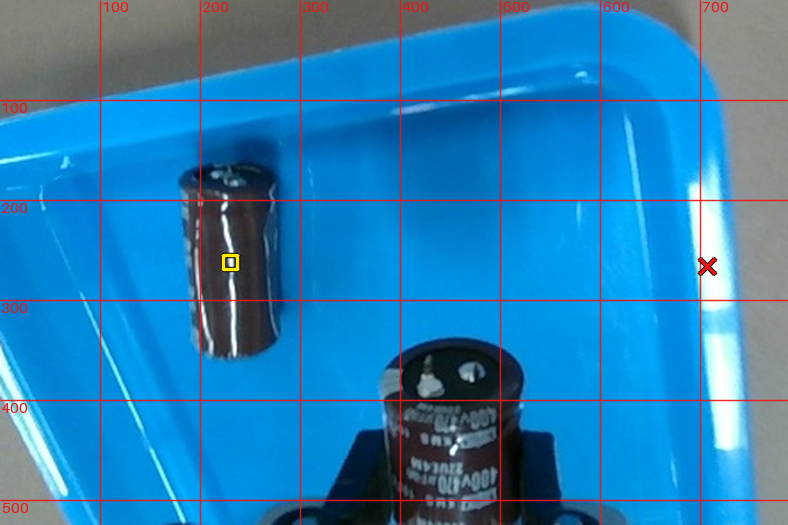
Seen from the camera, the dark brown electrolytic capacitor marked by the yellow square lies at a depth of 21.9 centimetres.
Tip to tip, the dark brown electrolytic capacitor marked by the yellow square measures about 6.4 centimetres.
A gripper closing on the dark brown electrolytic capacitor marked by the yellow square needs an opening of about 2.7 centimetres.
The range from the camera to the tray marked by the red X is 19.4 centimetres.
